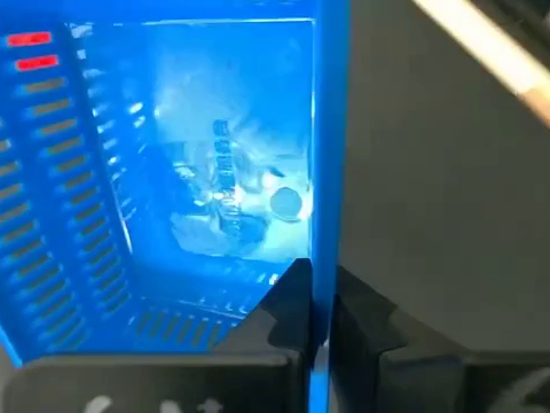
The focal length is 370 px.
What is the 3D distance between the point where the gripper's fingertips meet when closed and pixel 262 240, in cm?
9.4

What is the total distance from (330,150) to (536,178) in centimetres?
21.1

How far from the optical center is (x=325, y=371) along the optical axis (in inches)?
3.46

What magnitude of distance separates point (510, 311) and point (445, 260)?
0.05 metres

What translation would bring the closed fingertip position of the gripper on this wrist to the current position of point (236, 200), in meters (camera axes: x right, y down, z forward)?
(-0.032, -0.023, 0.087)

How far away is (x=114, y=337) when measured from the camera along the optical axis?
20.7 centimetres

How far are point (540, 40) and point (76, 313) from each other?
0.30 m

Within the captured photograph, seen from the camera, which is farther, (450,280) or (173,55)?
(450,280)

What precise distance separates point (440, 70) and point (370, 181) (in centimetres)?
8.2

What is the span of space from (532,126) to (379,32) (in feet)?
0.36

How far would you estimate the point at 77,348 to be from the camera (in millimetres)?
193

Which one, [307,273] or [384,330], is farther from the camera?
[307,273]

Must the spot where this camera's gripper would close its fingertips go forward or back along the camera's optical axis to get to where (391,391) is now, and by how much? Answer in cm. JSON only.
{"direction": "back", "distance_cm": 5.7}

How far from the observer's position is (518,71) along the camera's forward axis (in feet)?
0.72

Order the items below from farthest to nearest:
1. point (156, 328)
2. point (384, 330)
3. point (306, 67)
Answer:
1. point (156, 328)
2. point (306, 67)
3. point (384, 330)

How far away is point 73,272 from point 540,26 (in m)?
0.30

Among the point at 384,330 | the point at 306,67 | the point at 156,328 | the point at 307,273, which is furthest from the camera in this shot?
the point at 156,328

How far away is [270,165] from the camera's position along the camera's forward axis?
0.598 ft

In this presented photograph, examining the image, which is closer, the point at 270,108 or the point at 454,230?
the point at 270,108

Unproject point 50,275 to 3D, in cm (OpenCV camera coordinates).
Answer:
(-11.0, 3.4, 18.3)

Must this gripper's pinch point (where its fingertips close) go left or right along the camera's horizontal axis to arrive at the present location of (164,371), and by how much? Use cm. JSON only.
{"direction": "left", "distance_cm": 2.3}

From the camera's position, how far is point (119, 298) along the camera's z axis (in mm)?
218

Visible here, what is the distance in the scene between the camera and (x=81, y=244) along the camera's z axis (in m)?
0.20

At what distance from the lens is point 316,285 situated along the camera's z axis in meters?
0.08

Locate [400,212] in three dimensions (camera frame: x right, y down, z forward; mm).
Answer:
(82, 4, 240)

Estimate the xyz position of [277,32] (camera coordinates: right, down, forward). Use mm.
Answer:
(1, -73, 156)

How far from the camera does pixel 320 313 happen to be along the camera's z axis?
0.08 m
